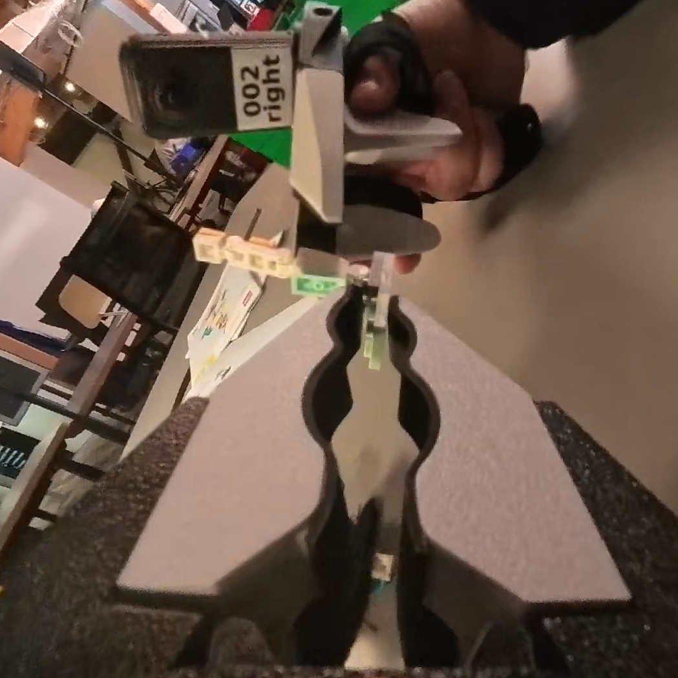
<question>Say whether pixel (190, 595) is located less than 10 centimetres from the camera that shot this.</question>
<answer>Yes</answer>
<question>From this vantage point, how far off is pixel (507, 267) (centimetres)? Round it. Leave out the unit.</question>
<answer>22</answer>
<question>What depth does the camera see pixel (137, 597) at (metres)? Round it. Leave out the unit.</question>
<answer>0.06</answer>
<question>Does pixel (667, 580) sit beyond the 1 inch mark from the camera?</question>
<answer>Yes</answer>
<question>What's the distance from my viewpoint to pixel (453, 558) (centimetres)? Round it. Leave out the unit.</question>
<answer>7</answer>
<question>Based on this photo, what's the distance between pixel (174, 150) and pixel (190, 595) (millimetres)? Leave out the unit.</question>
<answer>4863</answer>
